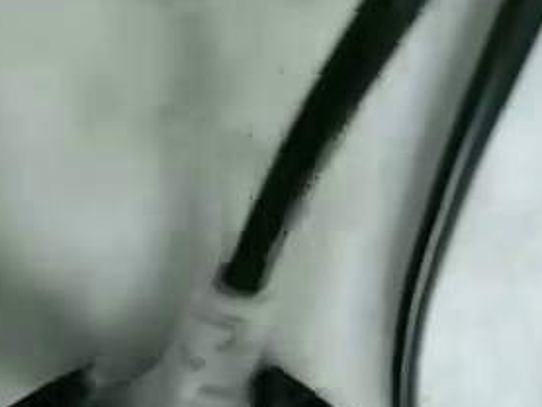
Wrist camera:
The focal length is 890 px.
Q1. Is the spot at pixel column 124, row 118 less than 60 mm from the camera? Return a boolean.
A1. false

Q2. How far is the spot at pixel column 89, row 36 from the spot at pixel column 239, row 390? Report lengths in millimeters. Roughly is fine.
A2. 51 mm

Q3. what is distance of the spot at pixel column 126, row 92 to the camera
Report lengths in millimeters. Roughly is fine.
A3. 99 mm

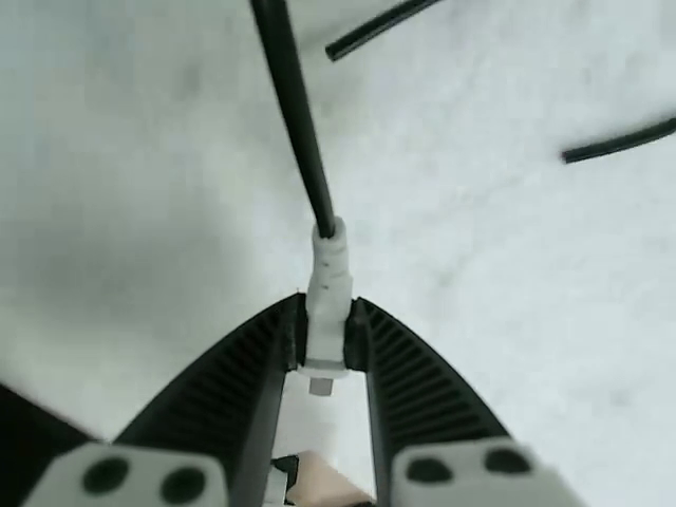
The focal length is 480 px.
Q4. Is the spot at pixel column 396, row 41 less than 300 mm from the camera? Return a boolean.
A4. true

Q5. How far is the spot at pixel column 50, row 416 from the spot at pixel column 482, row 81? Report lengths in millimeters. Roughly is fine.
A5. 210 mm

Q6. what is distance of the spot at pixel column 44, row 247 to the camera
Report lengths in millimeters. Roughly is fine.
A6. 179 mm

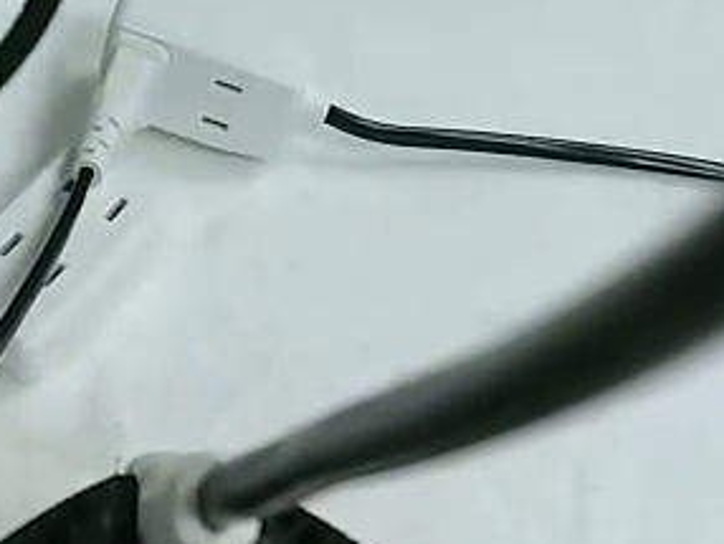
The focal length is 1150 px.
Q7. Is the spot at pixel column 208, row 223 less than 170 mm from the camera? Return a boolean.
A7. false

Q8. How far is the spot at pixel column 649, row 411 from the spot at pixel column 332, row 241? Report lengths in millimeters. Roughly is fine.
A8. 85 mm

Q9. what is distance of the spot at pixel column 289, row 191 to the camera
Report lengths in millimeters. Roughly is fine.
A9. 294 mm

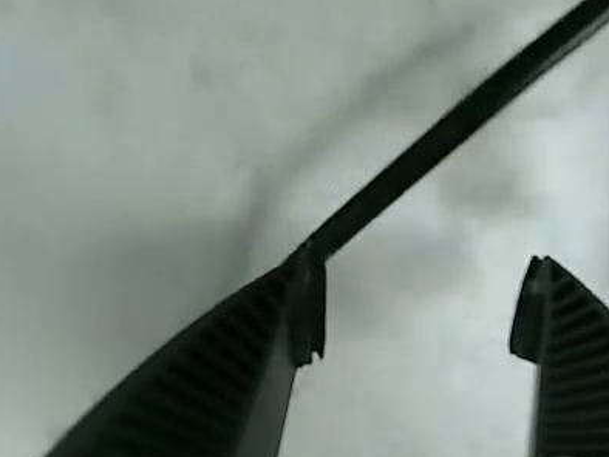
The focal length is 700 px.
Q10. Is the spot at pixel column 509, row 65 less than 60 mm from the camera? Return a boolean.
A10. false

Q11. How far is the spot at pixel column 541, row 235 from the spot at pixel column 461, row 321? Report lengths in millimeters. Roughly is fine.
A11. 25 mm

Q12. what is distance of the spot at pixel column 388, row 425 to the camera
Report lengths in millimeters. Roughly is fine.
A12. 159 mm

